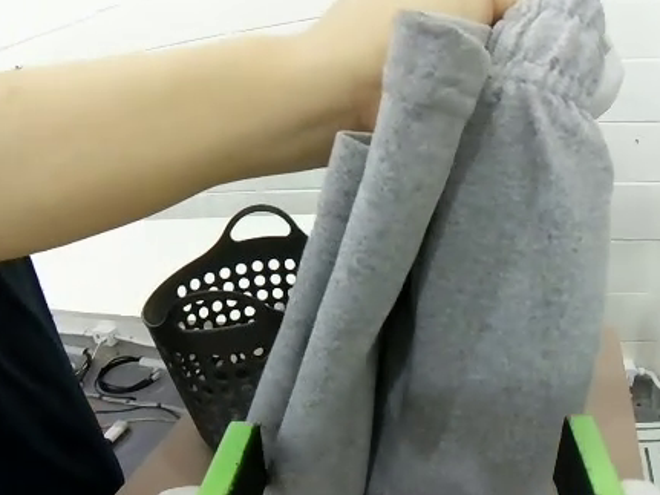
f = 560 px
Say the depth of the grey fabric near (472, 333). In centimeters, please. About 13.6 centimeters.
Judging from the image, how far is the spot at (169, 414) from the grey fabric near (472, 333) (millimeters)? About 2065 millimeters.
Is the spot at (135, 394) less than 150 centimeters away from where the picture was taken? No.
